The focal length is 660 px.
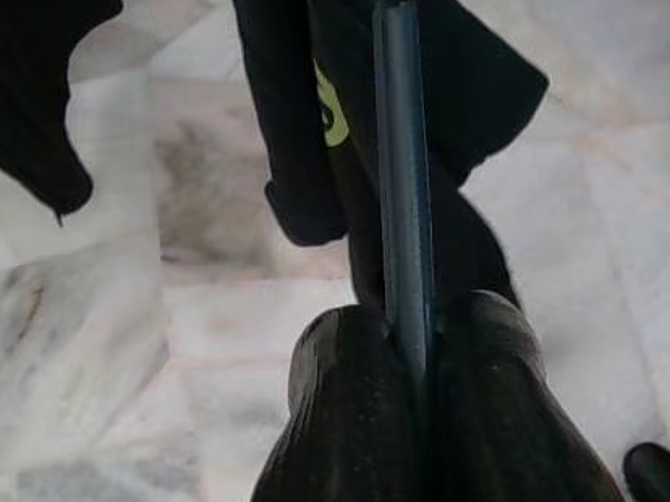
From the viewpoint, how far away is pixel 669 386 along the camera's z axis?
0.773 metres

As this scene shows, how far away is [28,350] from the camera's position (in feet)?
3.081

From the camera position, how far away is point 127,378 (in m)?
0.898

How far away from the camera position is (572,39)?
0.995m

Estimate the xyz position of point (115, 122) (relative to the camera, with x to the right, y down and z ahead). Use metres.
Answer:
(-0.342, -0.200, 1.054)

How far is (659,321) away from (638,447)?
0.169m

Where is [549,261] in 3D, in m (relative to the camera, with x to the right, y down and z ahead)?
(0.289, 0.015, 0.872)

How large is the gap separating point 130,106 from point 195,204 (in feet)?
0.708

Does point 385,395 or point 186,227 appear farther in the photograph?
point 186,227

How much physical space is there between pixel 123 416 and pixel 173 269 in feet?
0.701

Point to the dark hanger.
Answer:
(398,146)

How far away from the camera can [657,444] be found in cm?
74.4

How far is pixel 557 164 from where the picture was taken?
924mm

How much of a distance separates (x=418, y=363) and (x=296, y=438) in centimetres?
1.9

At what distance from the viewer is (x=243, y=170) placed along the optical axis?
3.222ft

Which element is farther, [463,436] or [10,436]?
[10,436]

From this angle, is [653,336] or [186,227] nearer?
[653,336]

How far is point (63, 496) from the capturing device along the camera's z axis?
85.5 cm
